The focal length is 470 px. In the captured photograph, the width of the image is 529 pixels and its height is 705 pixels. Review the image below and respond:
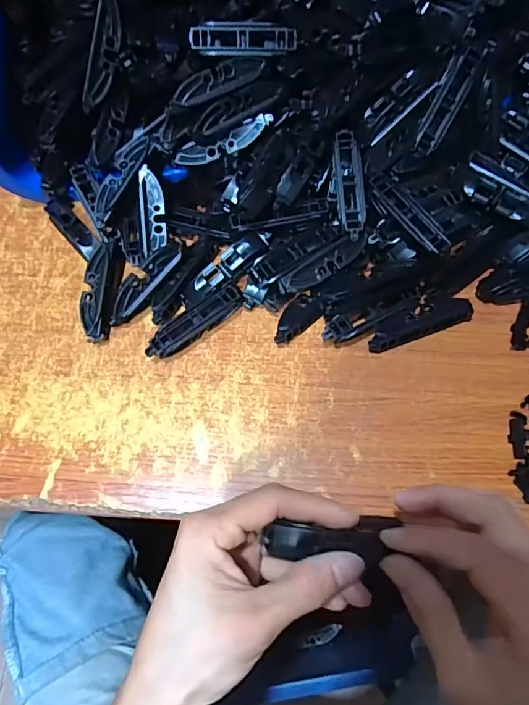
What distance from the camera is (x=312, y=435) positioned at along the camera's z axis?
0.324 metres

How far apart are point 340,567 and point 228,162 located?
0.282m

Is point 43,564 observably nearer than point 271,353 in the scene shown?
No

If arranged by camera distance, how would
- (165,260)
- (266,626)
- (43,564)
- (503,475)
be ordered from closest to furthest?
(266,626) → (503,475) → (165,260) → (43,564)

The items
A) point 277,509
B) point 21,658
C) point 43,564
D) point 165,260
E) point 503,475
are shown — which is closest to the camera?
point 277,509

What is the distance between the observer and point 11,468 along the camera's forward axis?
1.044 feet

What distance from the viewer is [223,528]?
0.209m

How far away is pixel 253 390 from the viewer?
33.7cm

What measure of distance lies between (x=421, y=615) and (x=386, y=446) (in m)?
0.128

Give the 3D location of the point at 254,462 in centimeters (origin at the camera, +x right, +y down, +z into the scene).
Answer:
(-0.7, 7.4, 31.8)

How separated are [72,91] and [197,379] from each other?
24.5 centimetres

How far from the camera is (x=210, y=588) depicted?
0.650 ft

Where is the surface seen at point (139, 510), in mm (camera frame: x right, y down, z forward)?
(-81, 103, 305)

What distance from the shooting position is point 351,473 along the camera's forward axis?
314 mm

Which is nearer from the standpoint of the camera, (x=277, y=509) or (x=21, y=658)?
(x=277, y=509)

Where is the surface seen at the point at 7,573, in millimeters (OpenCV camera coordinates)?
(-263, 226, 479)

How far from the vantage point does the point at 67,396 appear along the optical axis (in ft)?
1.109

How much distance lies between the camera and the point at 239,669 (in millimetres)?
192

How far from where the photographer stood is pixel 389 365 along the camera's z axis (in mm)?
341

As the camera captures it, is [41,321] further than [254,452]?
Yes

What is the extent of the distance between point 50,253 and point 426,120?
0.309 metres

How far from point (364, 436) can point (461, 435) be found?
0.218 feet

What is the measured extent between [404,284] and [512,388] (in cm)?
10.6
